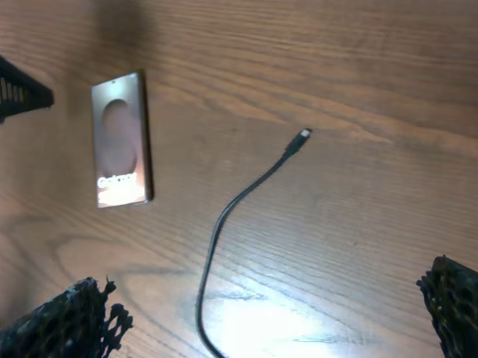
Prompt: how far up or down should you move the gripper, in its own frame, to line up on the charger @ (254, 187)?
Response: 3.2 in down

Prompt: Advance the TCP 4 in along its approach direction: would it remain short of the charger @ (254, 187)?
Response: Yes

